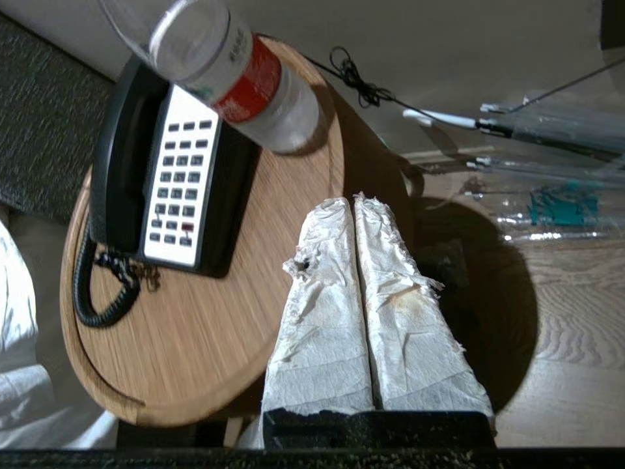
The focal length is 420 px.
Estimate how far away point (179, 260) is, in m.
0.366
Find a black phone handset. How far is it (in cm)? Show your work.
Pixel: (170, 184)
Endpoints: (90, 186), (240, 223)
Span in the image = sqrt((240 - 90)**2 + (223 - 186)**2) = 154 px
Physical span ~ 14.7 cm
Distance = focal length * physical span / span in the image = 420 * 14.7 / 154 = 40.1 cm
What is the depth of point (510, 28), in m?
0.502
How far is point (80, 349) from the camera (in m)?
0.464
